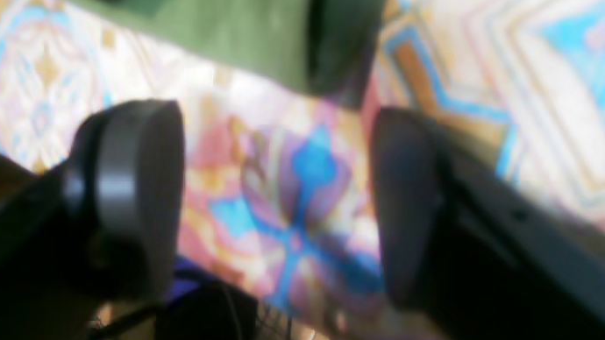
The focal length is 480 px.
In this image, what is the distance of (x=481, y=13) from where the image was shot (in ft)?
0.322

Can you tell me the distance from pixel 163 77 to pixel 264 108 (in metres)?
0.037

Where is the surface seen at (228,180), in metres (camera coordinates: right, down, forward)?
(-0.022, 0.003, 0.139)

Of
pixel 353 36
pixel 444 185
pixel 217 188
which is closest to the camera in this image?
pixel 444 185

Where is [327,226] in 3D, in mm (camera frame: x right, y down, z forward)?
(6, 15, 126)

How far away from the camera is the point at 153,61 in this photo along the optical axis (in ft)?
0.472

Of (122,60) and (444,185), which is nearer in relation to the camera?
(444,185)

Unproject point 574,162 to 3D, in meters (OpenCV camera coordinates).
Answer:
(0.052, -0.001, 0.096)

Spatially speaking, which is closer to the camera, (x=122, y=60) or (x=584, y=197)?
(x=584, y=197)

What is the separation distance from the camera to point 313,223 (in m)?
0.128

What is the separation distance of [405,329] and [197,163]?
0.074 meters

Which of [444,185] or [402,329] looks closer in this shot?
[444,185]

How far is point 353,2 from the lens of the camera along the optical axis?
109mm

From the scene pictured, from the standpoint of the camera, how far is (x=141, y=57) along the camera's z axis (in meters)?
0.146

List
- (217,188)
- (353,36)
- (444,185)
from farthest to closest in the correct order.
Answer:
(217,188)
(353,36)
(444,185)

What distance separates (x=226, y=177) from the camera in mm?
139

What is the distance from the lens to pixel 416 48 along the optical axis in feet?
0.348

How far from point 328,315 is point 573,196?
67 mm

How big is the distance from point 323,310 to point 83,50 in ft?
0.379

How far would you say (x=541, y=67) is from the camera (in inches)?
3.75

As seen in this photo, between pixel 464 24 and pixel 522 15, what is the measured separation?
0.011 meters

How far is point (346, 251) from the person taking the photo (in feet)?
0.411

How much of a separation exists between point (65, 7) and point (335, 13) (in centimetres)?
10.3
